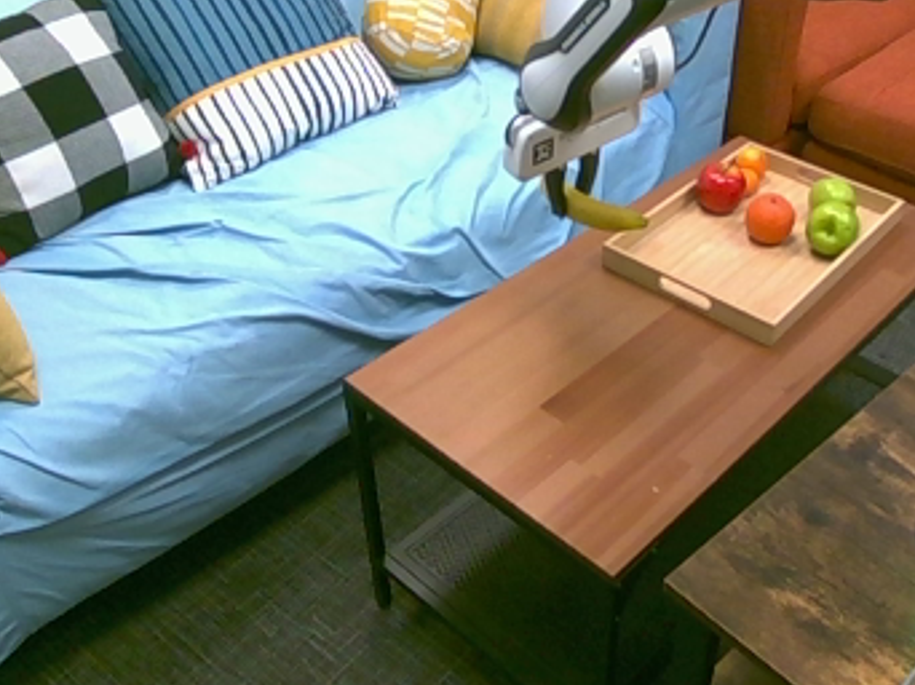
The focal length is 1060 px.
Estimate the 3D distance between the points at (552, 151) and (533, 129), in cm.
5.1
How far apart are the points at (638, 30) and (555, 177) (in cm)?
35.5
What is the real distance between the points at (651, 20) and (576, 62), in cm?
10.6
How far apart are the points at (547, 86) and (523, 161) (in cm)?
17.8
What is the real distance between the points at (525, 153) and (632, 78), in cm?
19.0
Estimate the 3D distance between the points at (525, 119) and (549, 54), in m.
0.17
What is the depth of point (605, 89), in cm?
109.3
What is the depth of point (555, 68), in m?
1.08
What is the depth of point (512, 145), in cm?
125.4
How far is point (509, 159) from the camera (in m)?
1.27
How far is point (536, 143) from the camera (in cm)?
126.4
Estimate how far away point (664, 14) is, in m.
0.99
